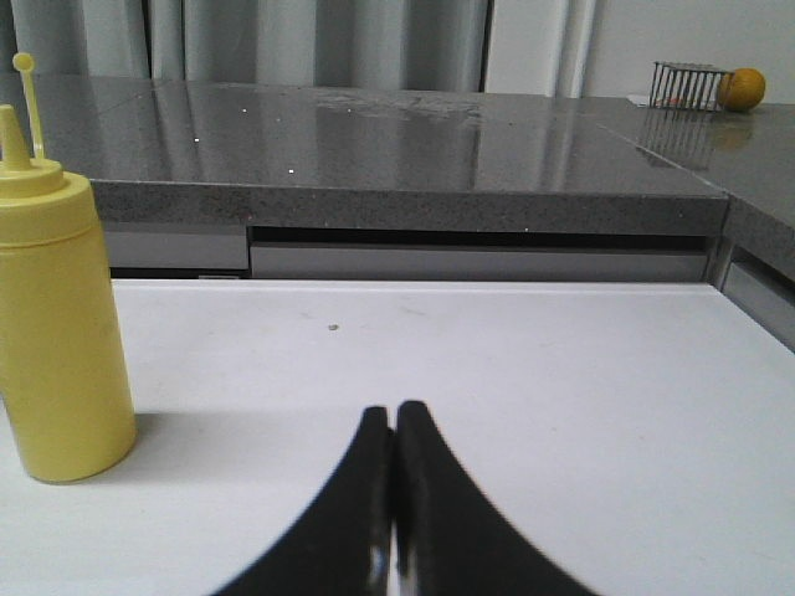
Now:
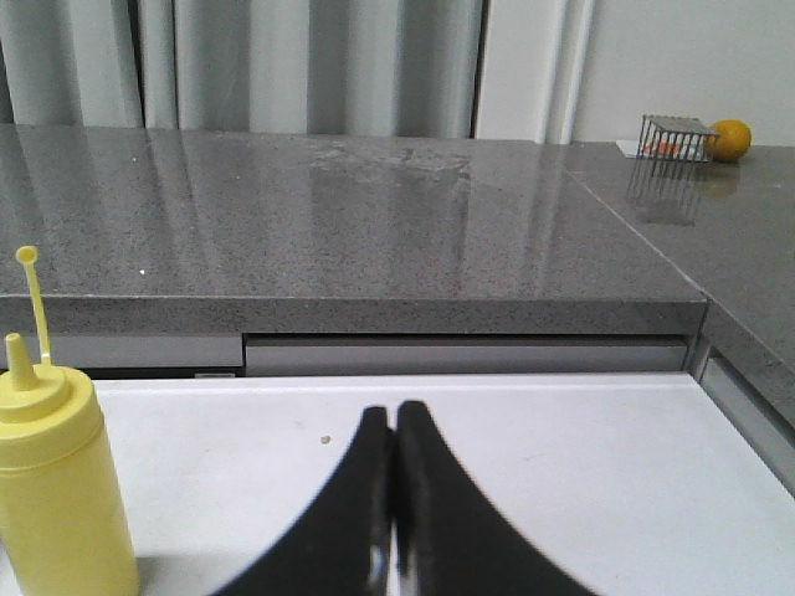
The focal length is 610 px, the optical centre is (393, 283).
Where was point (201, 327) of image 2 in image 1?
[205, 218]
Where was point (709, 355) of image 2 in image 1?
[732, 259]
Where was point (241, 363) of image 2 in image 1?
[246, 265]
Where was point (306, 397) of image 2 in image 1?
[312, 295]
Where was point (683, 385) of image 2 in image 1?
[705, 293]
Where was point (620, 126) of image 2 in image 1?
[630, 85]
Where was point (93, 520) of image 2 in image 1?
[88, 326]
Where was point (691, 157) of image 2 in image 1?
[703, 106]
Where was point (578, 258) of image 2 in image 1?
[594, 169]
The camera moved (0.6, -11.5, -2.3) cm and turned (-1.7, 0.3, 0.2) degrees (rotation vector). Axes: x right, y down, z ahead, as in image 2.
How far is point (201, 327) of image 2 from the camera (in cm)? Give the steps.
In image 1: (205, 218)
Lens distortion: small
Corrected for the turn = (205, 218) rotated by (1.7, -0.3, -0.2) degrees = (201, 200)
Disparity in y = 200 - 327 = -127 px
Pixels from centre = 200 - 283 = -83 px
Depth = (focal length * move down - pixels from centre * move ahead) / disparity = (610 * (-11.5) - (-83) * (-2.3)) / (-127) = (-7015 - 190.9) / (-127) = -7205.9 / (-127) = 56.7 cm
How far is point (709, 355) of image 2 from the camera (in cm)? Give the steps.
In image 1: (732, 259)
Lens distortion: small
Corrected for the turn = (732, 259) rotated by (1.7, -0.3, -0.2) degrees = (728, 240)
Disparity in y = 240 - 355 = -115 px
Pixels from centre = 240 - 283 = -43 px
Depth = (focal length * move down - pixels from centre * move ahead) / disparity = (610 * (-11.5) - (-43) * (-2.3)) / (-115) = (-7015 - 98.9) / (-115) = -7113.9 / (-115) = 61.9 cm
